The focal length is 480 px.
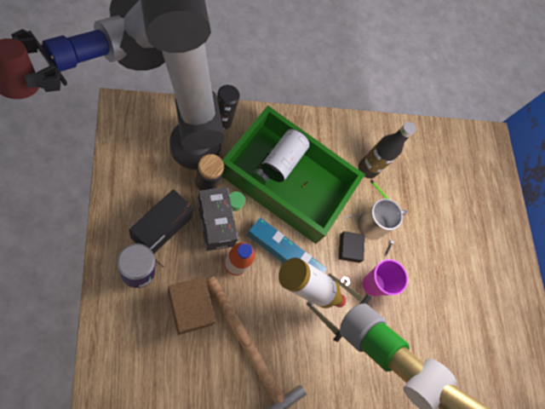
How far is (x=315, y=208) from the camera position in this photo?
1222mm

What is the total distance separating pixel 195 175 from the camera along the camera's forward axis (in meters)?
1.147

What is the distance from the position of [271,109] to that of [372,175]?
31.7 cm

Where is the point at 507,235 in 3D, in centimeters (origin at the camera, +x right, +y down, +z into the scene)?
(64.7, 8.6, 132.9)

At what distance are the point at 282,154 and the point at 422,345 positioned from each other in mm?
573

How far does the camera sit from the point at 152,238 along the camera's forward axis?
102.9 cm

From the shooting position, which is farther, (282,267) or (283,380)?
(283,380)

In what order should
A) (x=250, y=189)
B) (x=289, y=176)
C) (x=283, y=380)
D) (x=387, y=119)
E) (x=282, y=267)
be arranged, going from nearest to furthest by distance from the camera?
(x=282, y=267) → (x=283, y=380) → (x=250, y=189) → (x=289, y=176) → (x=387, y=119)

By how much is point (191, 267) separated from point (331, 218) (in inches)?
13.67

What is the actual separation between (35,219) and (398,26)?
6.687 ft

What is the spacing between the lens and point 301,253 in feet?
3.727

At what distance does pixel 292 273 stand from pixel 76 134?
1443mm

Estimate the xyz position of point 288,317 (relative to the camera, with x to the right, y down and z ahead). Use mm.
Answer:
(37, 262, 1118)

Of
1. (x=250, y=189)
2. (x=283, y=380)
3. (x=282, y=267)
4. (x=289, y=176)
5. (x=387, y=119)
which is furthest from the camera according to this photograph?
(x=387, y=119)

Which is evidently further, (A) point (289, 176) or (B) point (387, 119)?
(B) point (387, 119)

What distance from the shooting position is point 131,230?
102.5 cm

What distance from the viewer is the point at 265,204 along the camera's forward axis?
118.1 cm

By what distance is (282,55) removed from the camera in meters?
2.375

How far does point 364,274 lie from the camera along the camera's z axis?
119.6 centimetres

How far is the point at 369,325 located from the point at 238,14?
6.418ft

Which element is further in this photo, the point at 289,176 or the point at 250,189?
the point at 289,176

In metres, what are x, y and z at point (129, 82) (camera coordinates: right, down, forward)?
(-0.634, -0.543, 2.141)

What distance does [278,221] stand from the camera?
1191 millimetres
